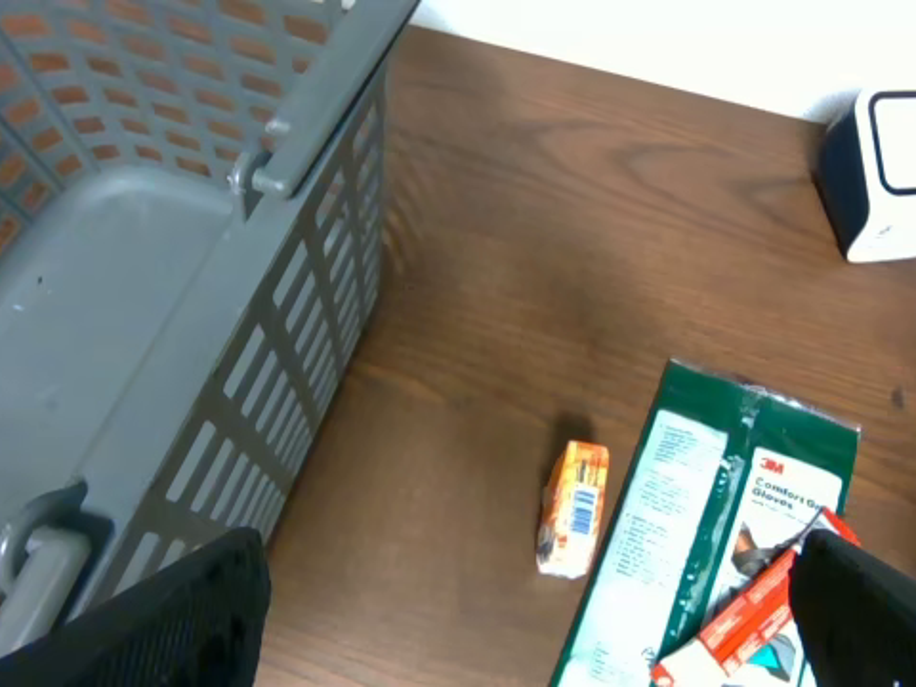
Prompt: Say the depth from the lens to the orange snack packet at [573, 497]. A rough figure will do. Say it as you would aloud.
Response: Three hundred sixty-three millimetres

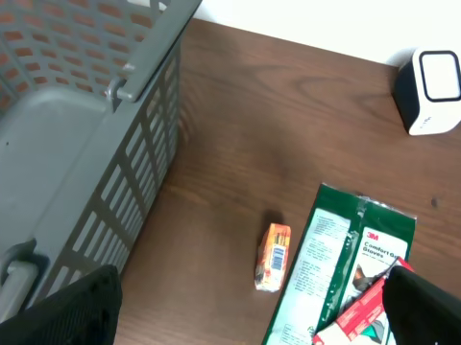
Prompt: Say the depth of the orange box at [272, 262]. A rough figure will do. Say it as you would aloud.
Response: Three hundred sixty millimetres

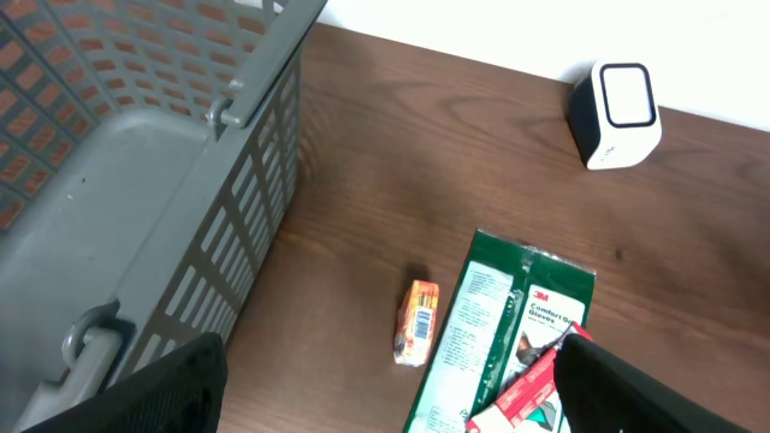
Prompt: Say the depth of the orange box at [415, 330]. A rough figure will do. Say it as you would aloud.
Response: Three hundred sixty millimetres

